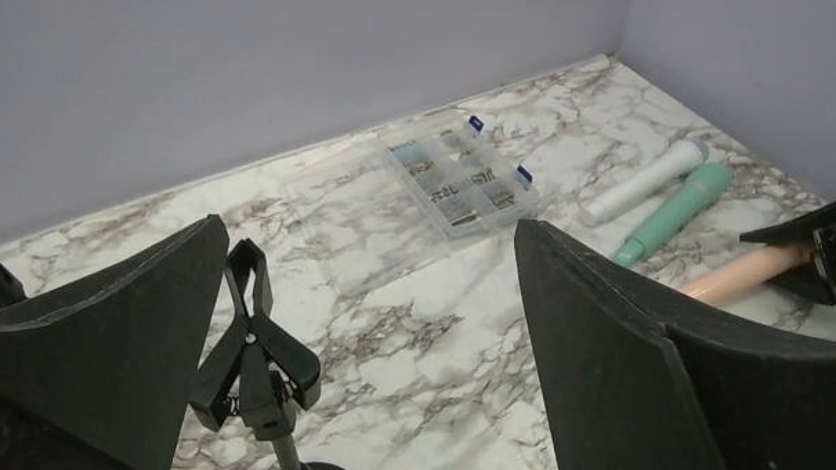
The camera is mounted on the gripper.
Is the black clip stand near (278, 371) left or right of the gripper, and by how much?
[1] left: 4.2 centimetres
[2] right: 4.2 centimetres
1
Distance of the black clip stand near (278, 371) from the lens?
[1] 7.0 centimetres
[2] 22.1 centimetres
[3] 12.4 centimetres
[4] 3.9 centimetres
2
